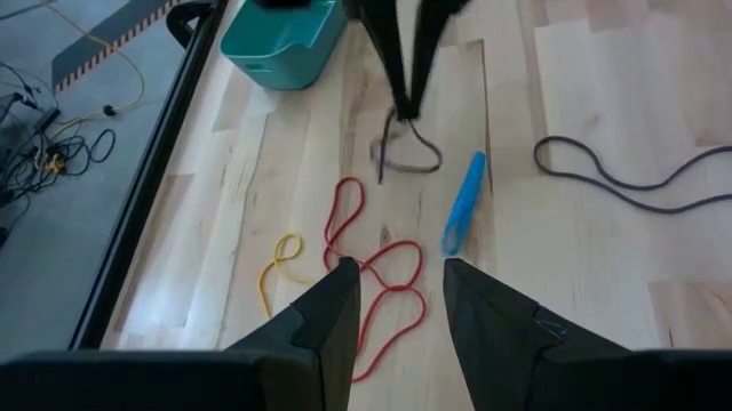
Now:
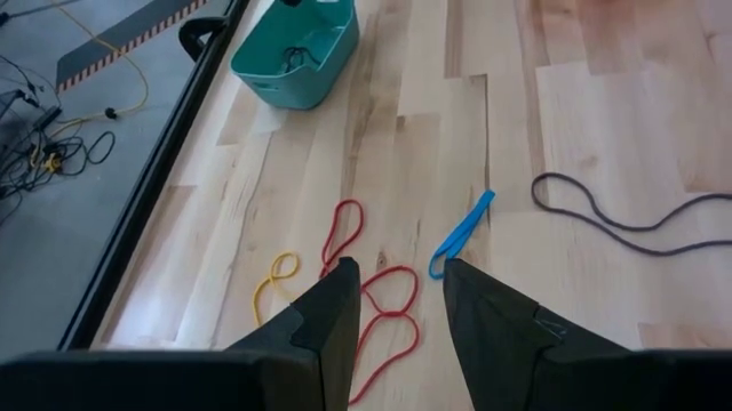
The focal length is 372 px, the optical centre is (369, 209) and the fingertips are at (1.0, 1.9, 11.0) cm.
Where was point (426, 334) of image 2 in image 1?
[433, 306]
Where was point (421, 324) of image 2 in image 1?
[428, 297]
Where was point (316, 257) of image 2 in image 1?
[319, 237]
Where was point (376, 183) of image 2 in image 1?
[375, 158]
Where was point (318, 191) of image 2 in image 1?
[317, 170]
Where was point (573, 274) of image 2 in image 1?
[580, 238]
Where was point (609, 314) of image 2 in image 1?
[617, 275]
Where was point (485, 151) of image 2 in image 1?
[485, 119]
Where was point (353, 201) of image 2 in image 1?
[353, 178]
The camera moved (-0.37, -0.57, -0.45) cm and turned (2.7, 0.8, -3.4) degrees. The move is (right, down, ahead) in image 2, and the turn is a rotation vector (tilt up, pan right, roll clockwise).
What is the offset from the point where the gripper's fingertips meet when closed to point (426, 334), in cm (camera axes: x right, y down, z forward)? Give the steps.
In image 1: (433, 306)
Lens distortion: small
Without the rotation = (433, 306) rotated by (-2.7, -0.8, 3.4) degrees = (422, 328)
Disparity in y = 328 - 334 = -6 px, too small to triangulate
Depth by eye: about 26.3 cm
Right of the camera = (x - centre x) * depth / focal length = (426 - 369) * 26.3 / 372 = 4.0 cm
Down from the camera = (y - centre y) * depth / focal length = (334 - 209) * 26.3 / 372 = 8.8 cm
Offset = (right, down, depth) - fingertips = (4.0, 8.8, 26.3) - (1.0, 1.9, 11.0) = (3.0, 6.9, 15.3) cm
Between the fingers? no
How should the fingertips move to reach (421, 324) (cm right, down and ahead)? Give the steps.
In image 1: (428, 297)
Lens distortion: small
Without the rotation = (428, 297) rotated by (-2.7, -0.8, 3.4) degrees = (418, 319)
Disparity in y = 319 - 324 = -5 px, too small to triangulate
Depth by eye: about 26.7 cm
Right of the camera: about 3.8 cm
Down from the camera: about 8.4 cm
Offset = (right, down, depth) - fingertips = (3.8, 8.4, 26.7) - (1.0, 1.9, 11.0) = (2.8, 6.5, 15.7) cm
Between the fingers? no
